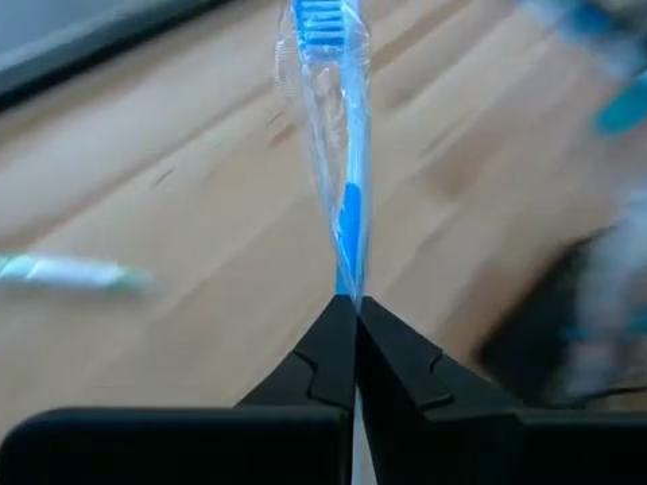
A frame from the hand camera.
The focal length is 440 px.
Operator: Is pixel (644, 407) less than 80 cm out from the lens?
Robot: yes
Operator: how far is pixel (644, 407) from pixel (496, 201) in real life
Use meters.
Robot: about 0.19 m
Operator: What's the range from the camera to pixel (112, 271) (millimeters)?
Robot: about 260 mm
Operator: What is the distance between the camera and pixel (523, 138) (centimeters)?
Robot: about 42 cm
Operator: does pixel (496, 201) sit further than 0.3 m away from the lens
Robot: yes
